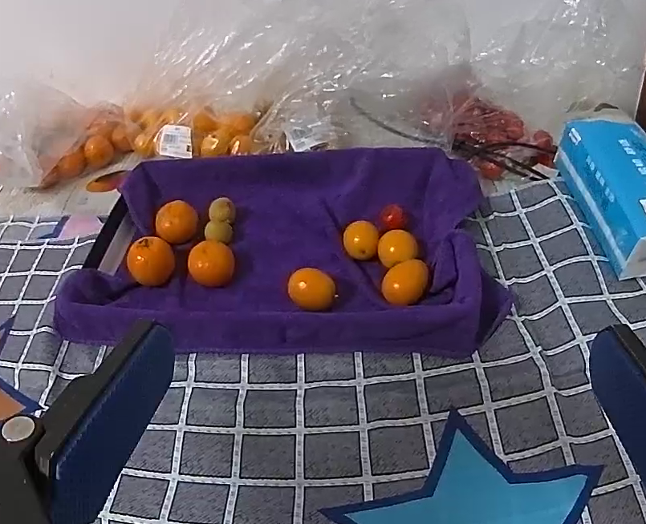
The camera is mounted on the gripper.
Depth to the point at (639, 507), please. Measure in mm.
232 millimeters.
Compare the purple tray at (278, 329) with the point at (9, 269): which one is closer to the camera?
The purple tray at (278, 329).
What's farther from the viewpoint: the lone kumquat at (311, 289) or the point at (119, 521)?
The lone kumquat at (311, 289).
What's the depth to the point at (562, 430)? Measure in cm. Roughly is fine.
28 centimeters.
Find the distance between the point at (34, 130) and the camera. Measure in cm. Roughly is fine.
49 centimeters.
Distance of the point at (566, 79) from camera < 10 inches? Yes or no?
No.
